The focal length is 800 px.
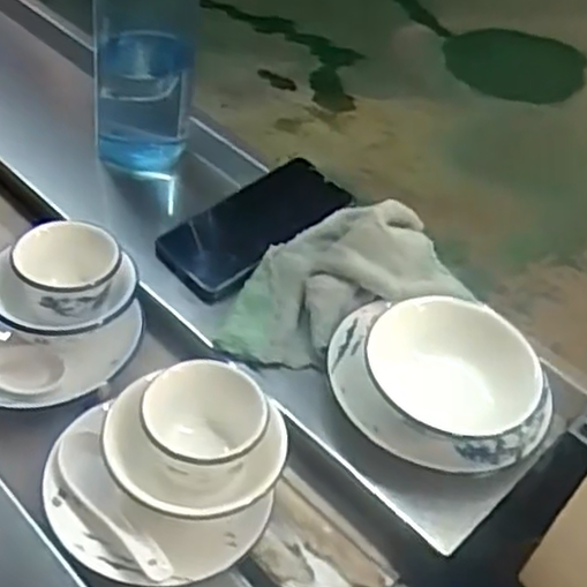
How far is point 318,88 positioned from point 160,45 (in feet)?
6.08

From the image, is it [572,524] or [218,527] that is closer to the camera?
[572,524]

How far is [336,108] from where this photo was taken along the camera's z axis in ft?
7.77

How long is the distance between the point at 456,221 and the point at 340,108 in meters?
0.60

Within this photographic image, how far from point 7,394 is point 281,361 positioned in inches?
7.71

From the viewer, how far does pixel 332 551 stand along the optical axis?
0.52m

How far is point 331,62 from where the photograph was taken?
102.81 inches

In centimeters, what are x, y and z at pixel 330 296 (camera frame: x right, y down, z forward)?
(2.7, 0.2, 58.8)

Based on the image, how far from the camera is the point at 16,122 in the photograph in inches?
53.36

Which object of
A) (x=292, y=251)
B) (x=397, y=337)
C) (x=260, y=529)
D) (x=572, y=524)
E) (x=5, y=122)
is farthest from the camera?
(x=5, y=122)

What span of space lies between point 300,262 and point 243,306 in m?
0.06

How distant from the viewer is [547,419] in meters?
0.55

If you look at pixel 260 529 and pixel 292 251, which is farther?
pixel 292 251

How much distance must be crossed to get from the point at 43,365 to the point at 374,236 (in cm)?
26.4

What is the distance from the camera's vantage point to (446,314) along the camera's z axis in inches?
22.56

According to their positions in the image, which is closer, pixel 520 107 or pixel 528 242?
pixel 528 242

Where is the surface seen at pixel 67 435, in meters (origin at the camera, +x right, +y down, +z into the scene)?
(-0.149, 0.093, 0.523)

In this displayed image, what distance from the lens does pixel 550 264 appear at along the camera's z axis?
1.96 meters

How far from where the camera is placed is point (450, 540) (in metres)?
0.51

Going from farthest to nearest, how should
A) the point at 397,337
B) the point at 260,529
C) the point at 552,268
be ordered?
the point at 552,268, the point at 397,337, the point at 260,529

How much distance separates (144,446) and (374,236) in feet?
0.77

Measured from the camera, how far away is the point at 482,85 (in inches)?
105.17

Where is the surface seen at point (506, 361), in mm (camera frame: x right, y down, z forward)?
(140, 44, 539)
